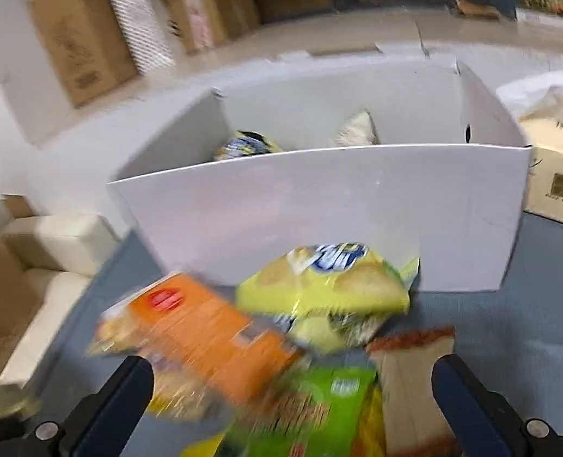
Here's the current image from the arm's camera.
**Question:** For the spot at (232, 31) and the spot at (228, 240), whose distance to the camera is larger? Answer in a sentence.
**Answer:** I'd go with the spot at (232, 31).

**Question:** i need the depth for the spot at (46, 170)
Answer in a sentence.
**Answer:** That's 74 cm.

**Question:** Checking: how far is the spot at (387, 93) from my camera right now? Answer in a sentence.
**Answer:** That's 33 cm.

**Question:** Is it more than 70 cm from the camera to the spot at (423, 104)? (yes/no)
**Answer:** No

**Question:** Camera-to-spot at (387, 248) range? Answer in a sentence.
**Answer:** I'd say 21 cm.

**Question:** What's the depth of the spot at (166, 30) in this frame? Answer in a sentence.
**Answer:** Its depth is about 68 cm.

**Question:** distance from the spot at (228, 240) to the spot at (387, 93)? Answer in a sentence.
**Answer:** I get 23 cm.

